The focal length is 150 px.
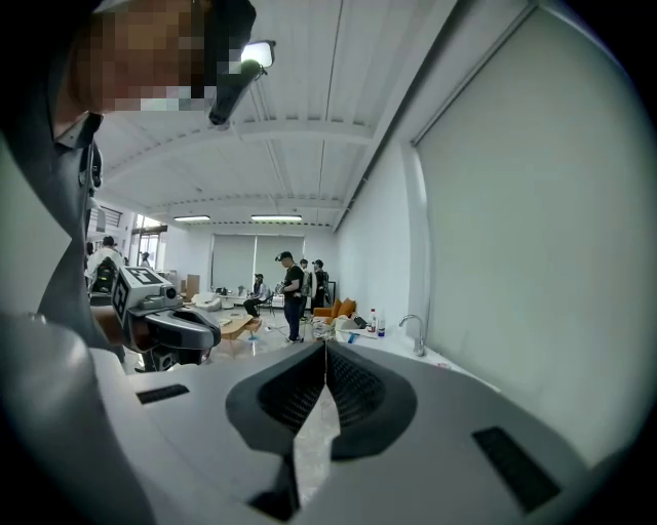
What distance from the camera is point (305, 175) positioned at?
7.622ft

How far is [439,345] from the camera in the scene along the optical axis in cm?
89.0

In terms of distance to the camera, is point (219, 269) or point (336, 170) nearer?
point (336, 170)

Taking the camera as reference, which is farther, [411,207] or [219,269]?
[219,269]

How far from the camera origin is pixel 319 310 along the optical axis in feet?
9.758

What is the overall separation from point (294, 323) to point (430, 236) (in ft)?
7.550

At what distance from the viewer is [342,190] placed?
2756mm

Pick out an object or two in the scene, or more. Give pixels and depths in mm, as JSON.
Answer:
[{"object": "faucet", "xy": [420, 349], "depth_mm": 771}]

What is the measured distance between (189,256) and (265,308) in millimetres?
2848

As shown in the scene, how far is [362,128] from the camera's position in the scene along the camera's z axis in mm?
1315

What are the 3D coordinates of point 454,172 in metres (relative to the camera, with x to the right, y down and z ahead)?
(0.851, -0.634, 0.777)

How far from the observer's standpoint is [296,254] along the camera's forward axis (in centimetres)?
428.1

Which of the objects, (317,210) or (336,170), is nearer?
(336,170)

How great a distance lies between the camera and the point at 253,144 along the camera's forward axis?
1544 millimetres

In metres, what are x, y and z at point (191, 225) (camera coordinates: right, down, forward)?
(-4.203, -1.299, 3.822)

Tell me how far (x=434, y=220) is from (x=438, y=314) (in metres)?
0.699

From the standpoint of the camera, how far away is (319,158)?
6.254 ft

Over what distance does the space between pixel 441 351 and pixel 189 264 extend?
19.079 feet
